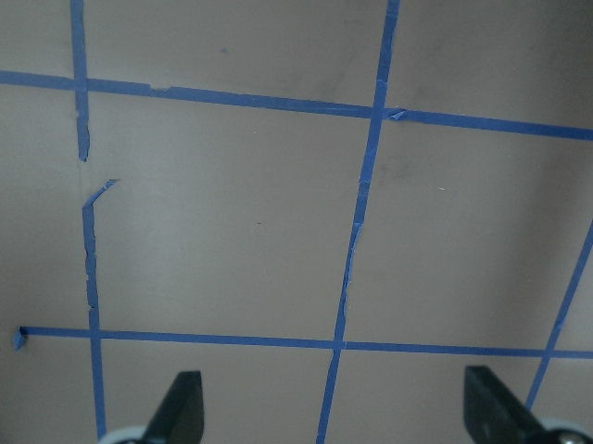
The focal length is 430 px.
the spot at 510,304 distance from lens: 0.452 metres
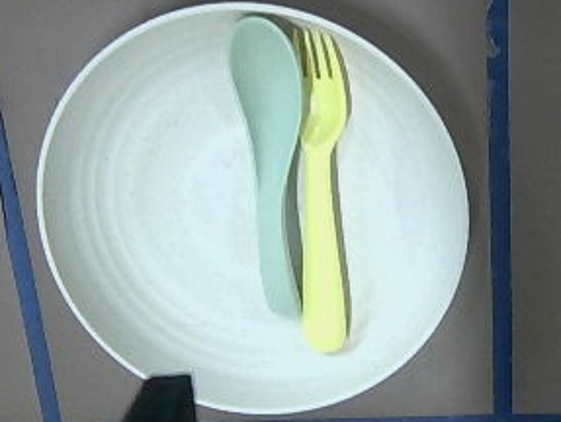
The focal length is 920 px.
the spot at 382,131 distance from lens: 0.423 metres
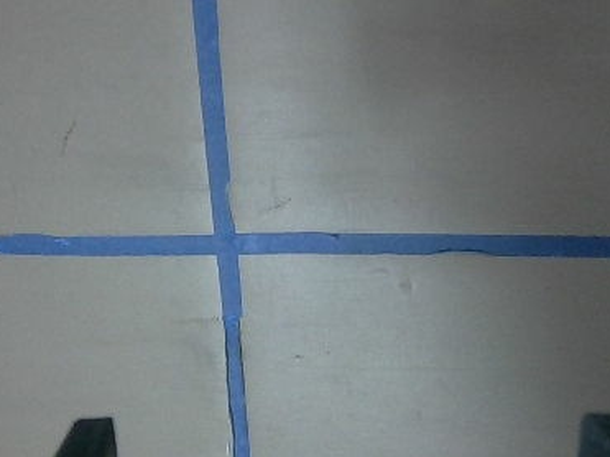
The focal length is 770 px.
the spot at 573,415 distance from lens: 0.352 metres
